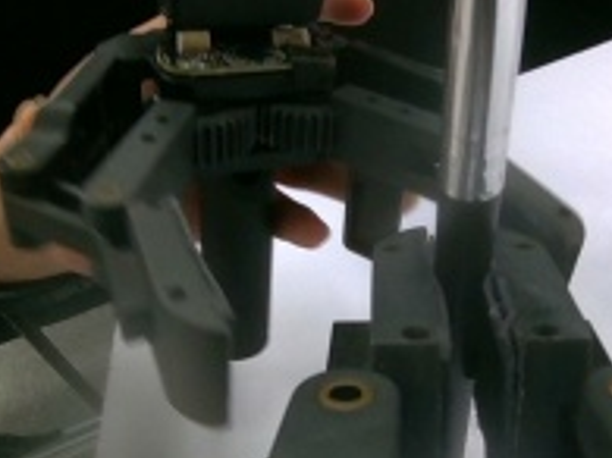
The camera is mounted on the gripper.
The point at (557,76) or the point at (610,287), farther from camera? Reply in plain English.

Looks like the point at (557,76).

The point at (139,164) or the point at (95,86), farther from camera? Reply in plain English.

Looks like the point at (95,86).

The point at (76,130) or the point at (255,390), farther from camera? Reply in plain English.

Looks like the point at (255,390).

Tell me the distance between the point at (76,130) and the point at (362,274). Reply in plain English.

approx 22.7 centimetres

